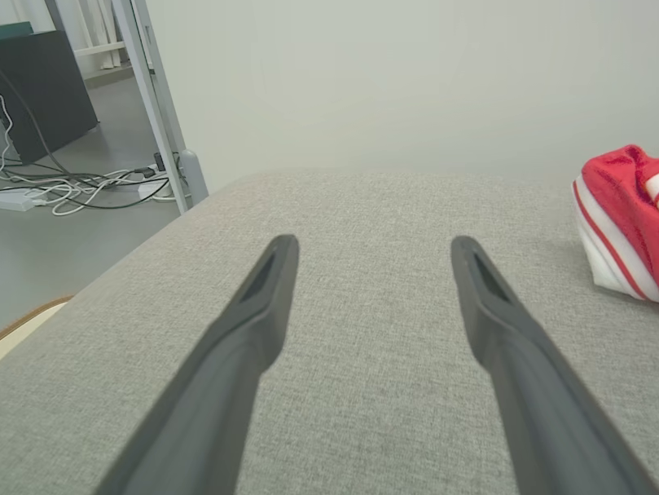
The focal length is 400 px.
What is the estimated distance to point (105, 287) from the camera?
343 mm

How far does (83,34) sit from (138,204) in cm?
224.2

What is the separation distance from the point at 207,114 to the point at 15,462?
0.778 m

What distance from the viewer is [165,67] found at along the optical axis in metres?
0.853

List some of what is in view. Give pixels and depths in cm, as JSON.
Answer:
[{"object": "dark computer tower", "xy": [21, 93], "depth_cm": 160.9}]

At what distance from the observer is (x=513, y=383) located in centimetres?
6.7

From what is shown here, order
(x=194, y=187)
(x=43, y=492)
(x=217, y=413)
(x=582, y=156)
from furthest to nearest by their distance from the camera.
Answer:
(x=194, y=187) → (x=582, y=156) → (x=43, y=492) → (x=217, y=413)

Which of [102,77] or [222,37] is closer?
[222,37]

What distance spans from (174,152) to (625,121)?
1.003m

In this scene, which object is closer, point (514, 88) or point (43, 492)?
point (43, 492)

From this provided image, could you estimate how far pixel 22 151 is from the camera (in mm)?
1680

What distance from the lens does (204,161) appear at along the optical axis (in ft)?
3.156

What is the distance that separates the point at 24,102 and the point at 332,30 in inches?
60.00

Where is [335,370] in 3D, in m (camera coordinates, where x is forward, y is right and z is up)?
(0.230, 0.004, -0.069)

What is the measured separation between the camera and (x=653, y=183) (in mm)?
211

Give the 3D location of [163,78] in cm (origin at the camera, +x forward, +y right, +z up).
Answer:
(88.0, -35.4, 36.2)

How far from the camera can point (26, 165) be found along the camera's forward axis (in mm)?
1712

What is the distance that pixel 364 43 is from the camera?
66.5 centimetres
